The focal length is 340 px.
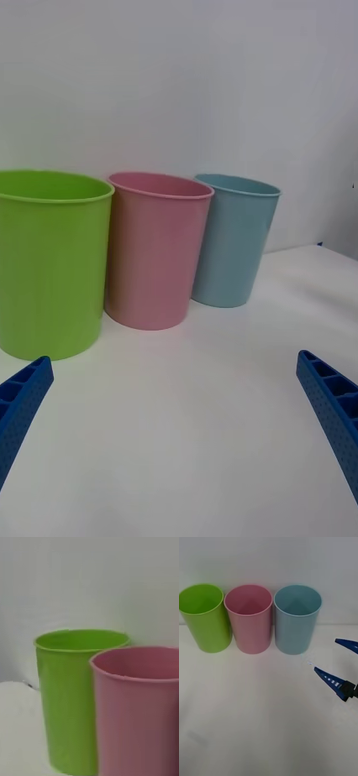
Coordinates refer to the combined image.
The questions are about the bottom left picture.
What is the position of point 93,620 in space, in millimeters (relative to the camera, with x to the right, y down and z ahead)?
(9, -69, 712)

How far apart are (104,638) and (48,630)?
272 mm

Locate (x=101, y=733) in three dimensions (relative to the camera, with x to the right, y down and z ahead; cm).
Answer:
(1.5, 9.9, 43.4)

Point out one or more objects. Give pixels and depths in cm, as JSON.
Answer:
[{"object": "lime green bin", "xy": [71, 701], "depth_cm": 53.0}, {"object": "pink bin", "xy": [145, 735], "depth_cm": 38.5}]

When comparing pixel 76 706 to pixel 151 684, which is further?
pixel 76 706

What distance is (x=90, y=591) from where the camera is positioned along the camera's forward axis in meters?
0.706

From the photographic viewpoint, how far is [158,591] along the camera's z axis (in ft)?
1.831

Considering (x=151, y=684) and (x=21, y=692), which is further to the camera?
(x=21, y=692)

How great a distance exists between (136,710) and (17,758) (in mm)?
339

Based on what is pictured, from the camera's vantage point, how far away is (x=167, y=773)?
15.65 inches

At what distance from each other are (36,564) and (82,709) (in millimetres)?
470

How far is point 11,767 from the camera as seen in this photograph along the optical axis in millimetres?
600

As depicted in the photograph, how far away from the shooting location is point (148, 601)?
0.580m

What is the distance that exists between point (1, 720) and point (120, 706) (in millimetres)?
481

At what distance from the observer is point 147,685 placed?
1.201 ft

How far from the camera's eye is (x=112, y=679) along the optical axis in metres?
0.389

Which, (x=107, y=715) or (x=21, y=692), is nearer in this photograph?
(x=107, y=715)

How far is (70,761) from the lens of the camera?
566 mm
